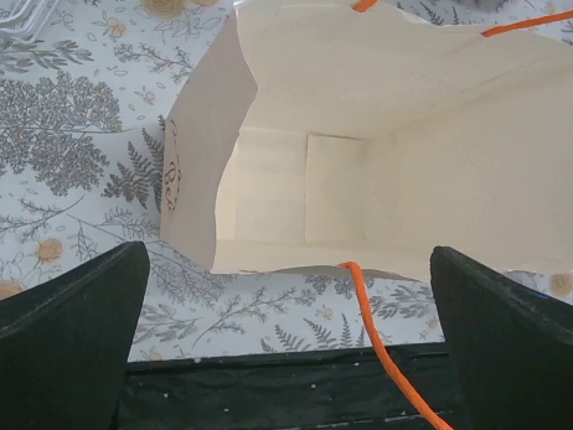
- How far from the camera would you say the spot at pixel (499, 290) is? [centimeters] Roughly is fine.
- The depth is 10 centimeters.
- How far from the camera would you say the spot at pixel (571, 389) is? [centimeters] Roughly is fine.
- The depth is 8 centimeters.
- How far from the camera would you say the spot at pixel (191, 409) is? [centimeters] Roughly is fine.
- The depth is 46 centimeters.
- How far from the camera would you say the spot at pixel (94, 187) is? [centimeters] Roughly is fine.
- The depth is 43 centimeters.
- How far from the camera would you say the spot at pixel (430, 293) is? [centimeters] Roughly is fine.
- The depth is 54 centimeters.
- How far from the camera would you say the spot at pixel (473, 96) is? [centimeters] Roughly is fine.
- The depth is 32 centimeters.
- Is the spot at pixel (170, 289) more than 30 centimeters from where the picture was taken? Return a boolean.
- true
